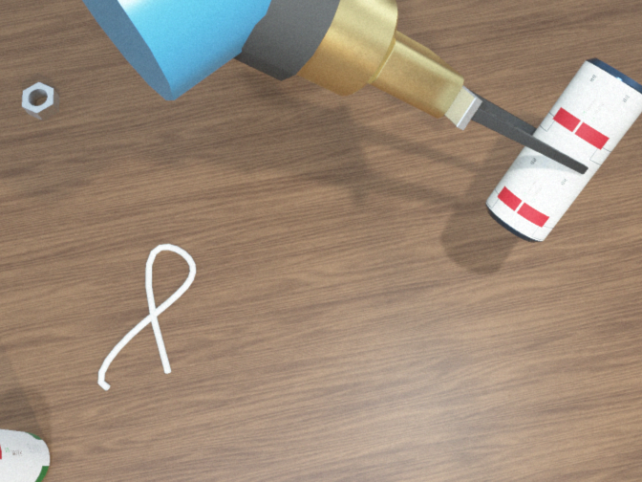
In this image, which is closer: point x=365, y=247 or the can at x=574, y=135?
Options: the can at x=574, y=135 | point x=365, y=247
-> the can at x=574, y=135
Which would the camera see as farther away: point x=623, y=383 or point x=58, y=108?
Options: point x=623, y=383 | point x=58, y=108
-> point x=58, y=108
Of the two, the nut at x=37, y=95 and point x=392, y=84, which is closest to the camera?
Options: point x=392, y=84 | the nut at x=37, y=95
-> point x=392, y=84
Tell me the distance from the viewpoint to point x=518, y=267.
Options: 66.7 cm | 120.3 cm | 37.0 cm
-> 66.7 cm
What is the depth separation between point x=195, y=34 and point x=413, y=31, the farther of the two?
Options: 9.6 cm | 20.1 cm | 42.0 cm
-> 42.0 cm
